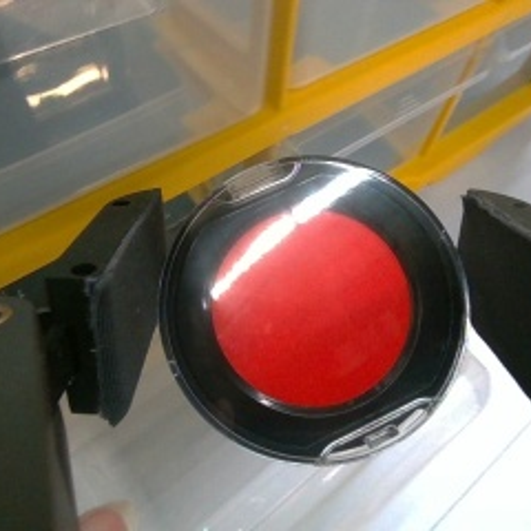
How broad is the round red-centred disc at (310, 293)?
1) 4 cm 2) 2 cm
1
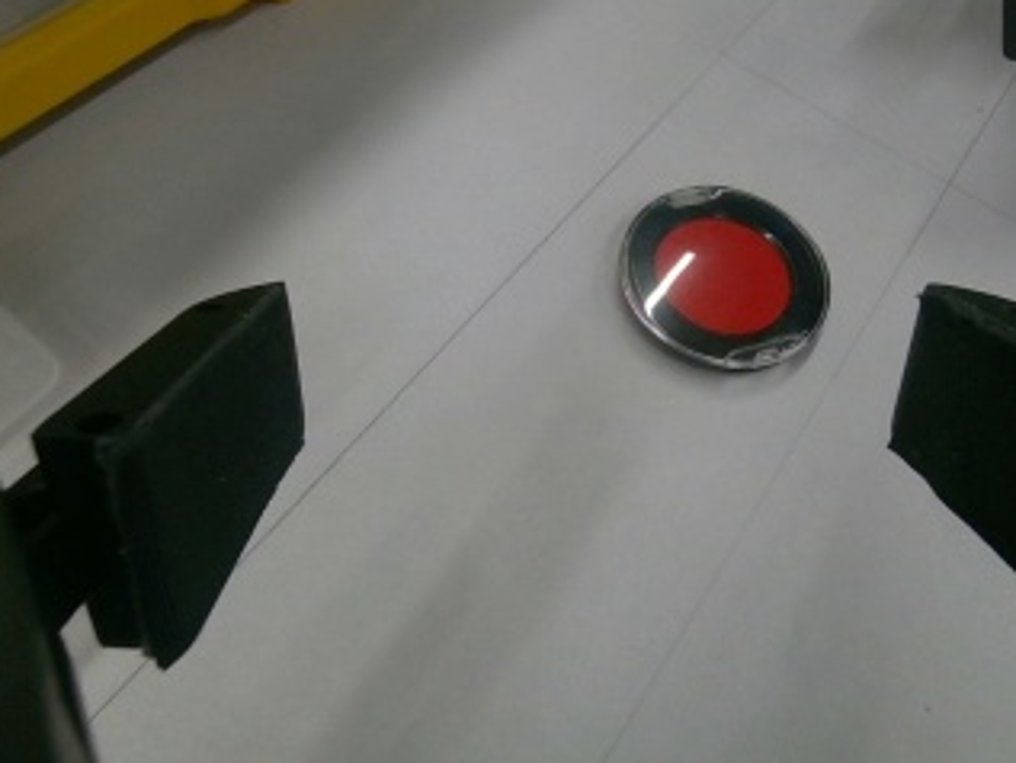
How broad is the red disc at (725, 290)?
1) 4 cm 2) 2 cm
1
